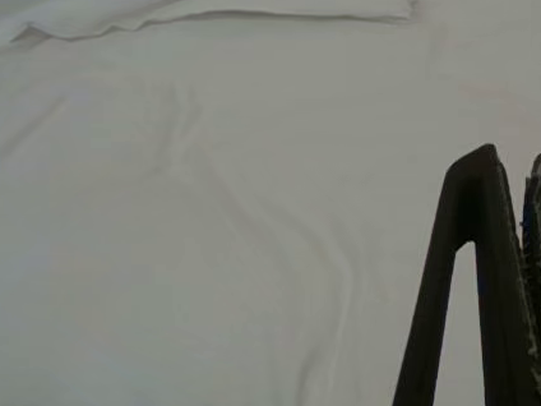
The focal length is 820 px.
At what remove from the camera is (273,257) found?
0.464 meters

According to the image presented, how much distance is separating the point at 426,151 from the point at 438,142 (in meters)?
0.011

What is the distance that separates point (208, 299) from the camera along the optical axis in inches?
17.73

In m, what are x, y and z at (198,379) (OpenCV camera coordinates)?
(-0.033, 0.086, 0.419)

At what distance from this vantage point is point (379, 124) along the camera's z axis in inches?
21.11

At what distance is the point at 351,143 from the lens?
1.728 ft

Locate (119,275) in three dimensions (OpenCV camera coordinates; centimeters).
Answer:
(-7.8, 3.9, 47.6)

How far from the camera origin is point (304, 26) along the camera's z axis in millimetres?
639

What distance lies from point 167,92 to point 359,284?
0.753ft

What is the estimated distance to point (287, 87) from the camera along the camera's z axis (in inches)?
22.90

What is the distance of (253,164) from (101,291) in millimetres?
120

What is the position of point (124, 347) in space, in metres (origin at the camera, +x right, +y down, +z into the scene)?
(-0.070, 0.073, 0.441)

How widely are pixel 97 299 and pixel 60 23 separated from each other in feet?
0.950

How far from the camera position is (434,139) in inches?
20.33

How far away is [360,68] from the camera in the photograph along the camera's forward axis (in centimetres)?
58.8

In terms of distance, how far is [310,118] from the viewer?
21.74 inches

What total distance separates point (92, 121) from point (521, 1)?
327mm

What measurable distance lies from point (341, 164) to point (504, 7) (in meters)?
0.217
